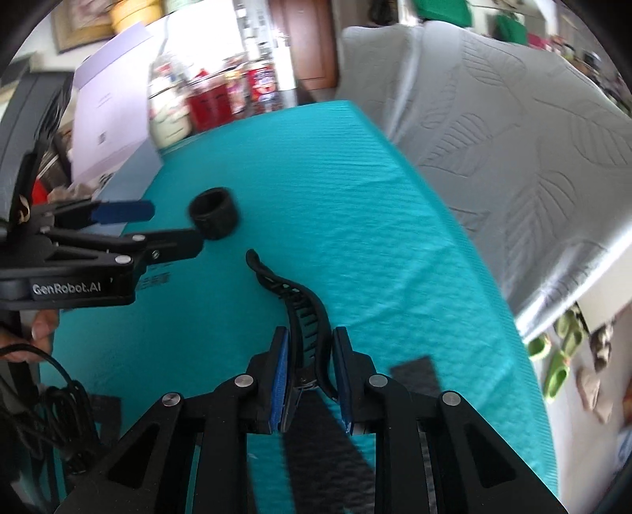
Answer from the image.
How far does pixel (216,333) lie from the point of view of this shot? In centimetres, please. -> Approximately 13.9 centimetres
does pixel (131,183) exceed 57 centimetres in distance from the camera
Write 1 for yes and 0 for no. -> 0
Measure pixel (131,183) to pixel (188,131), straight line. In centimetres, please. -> Approximately 20.8 centimetres
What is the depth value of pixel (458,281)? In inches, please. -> Approximately 5.1 inches
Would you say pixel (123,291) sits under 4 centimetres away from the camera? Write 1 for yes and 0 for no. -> 0
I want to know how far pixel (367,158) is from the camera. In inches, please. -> Approximately 8.3 inches
